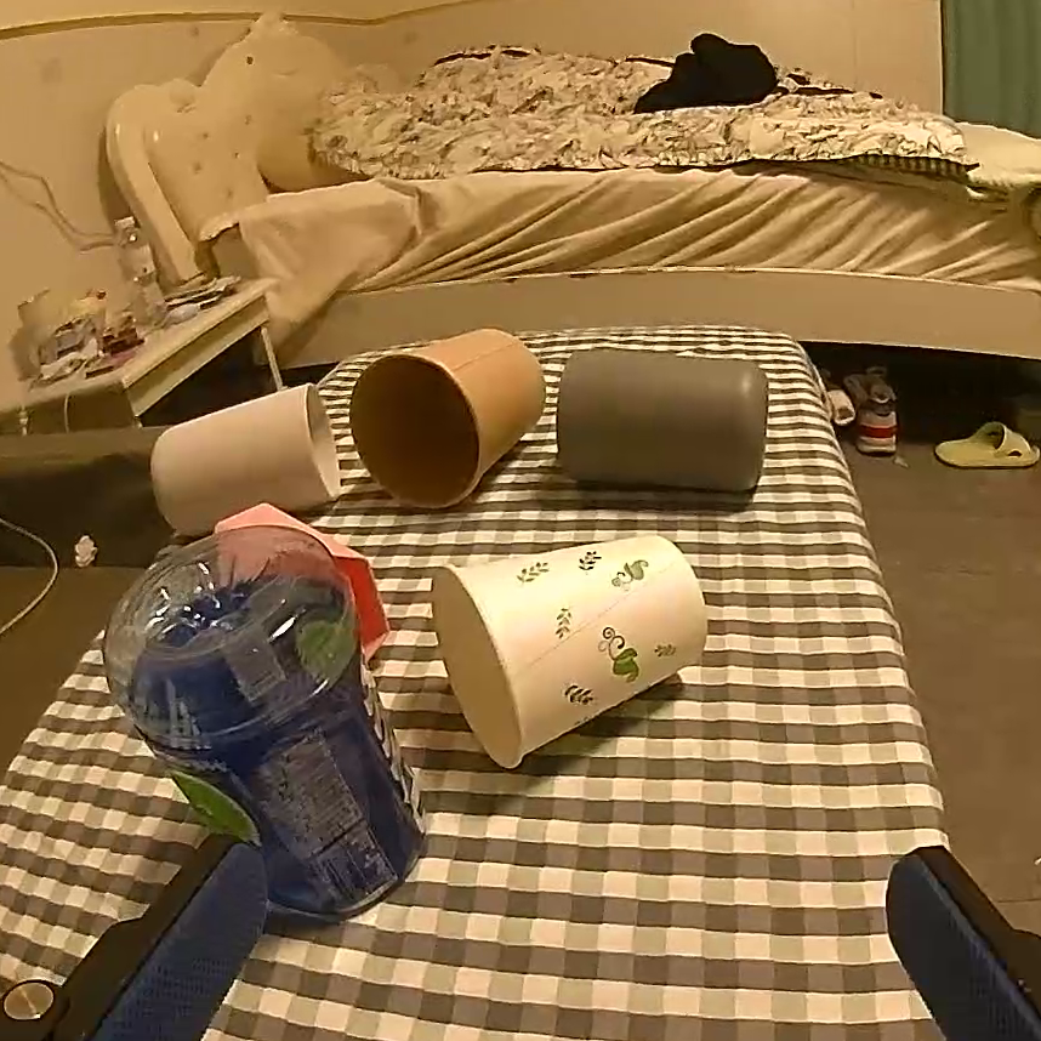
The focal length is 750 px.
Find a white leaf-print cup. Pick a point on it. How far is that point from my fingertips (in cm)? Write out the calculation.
Where the fingertips would meet: pixel (586, 834), depth ≈ 12.9 cm
White leaf-print cup: pixel (568, 644), depth ≈ 23.3 cm
Forward = object depth − fingertip depth = 23.3 − 12.9 = 10.4 cm
Right of the fingertips ≈ -0.5 cm
Down from the fingertips ≈ -3.1 cm
Straight-line distance = √(forward² + right² + down²) = √(10.4² + (-0.5)² + (-3.1)²) = 10.9 cm
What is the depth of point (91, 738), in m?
0.284
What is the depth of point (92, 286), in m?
1.178
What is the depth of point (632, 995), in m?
0.193
